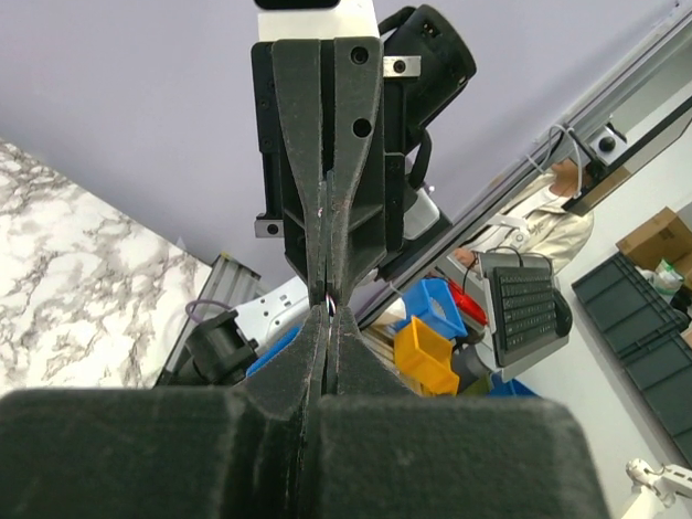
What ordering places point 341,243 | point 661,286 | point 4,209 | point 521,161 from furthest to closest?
point 661,286 → point 521,161 → point 4,209 → point 341,243

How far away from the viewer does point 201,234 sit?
824 mm

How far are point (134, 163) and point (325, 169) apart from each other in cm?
67.7

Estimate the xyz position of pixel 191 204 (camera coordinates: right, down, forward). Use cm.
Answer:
(-28.0, -9.9, 78.7)

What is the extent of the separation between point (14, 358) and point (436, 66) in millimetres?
542

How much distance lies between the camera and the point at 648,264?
2.46m

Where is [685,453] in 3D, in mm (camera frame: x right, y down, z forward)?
(1406, 801, 1745)

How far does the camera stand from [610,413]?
6.947 feet

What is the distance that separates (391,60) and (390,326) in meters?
0.94

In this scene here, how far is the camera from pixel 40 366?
50.5 centimetres

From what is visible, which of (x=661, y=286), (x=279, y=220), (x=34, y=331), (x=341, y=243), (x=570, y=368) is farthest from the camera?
(x=570, y=368)

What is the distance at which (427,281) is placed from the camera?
1.25 metres

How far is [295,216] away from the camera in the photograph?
0.20 meters

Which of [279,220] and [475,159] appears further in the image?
[475,159]

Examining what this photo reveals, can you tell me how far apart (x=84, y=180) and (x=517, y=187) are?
744 mm

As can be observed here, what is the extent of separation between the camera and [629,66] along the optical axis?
2.028 feet

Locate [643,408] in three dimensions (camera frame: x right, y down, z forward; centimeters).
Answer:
(141.3, 70.4, 200.3)

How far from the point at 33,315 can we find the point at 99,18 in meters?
0.43

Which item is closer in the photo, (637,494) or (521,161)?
(521,161)

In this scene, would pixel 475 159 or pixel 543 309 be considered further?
pixel 543 309

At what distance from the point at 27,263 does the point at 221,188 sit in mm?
310

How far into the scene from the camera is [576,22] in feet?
2.00

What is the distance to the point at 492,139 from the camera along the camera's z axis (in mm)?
707
